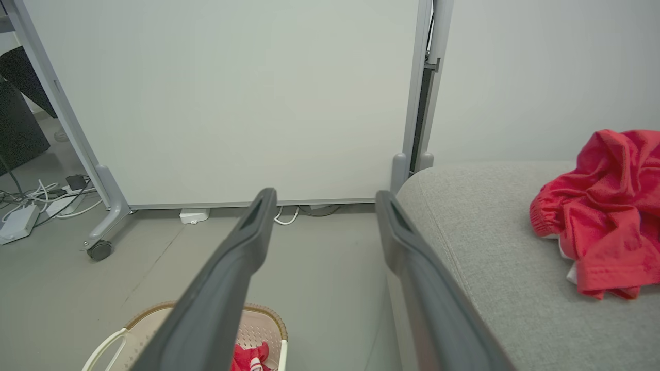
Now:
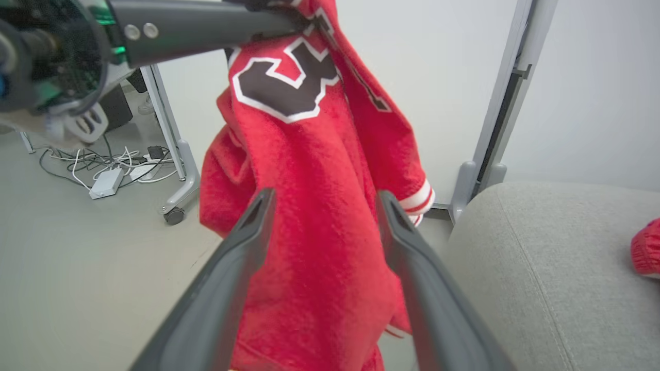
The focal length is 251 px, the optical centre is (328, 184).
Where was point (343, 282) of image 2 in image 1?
moved
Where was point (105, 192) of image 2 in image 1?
[16, 235]
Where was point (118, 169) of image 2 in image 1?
[32, 206]
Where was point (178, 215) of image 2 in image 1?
[104, 249]
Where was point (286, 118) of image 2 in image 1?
moved
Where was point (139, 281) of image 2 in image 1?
[63, 329]
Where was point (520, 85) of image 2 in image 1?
[433, 78]
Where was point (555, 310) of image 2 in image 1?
[468, 283]
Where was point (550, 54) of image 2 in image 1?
[455, 47]
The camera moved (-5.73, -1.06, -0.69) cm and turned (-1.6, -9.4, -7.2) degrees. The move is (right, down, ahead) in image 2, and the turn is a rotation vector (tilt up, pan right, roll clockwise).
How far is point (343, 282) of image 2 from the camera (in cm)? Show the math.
Match in image 1: it moved, so can't triangulate
Depth by eye: about 11.6 cm
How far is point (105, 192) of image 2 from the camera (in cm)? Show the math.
Match in image 1: (16, 235)
Lens distortion: too large to triangulate
Depth by eye: about 105.1 cm
